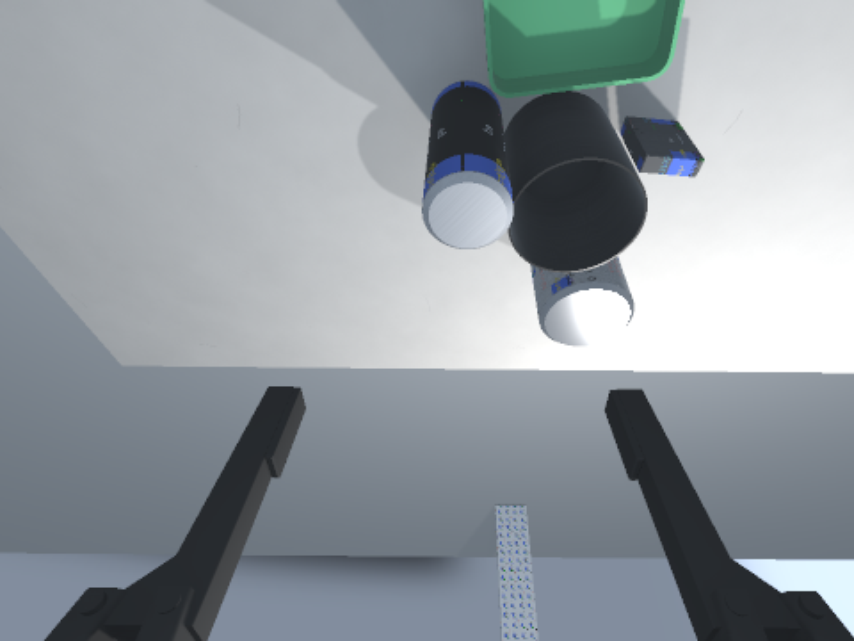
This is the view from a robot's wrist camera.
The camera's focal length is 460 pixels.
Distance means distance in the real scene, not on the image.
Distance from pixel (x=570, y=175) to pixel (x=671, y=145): 3.2 inches
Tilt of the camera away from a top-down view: 48 deg
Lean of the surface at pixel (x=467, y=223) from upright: 90 deg
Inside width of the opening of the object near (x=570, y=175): 3.4 inches
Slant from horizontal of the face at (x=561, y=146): 90 deg
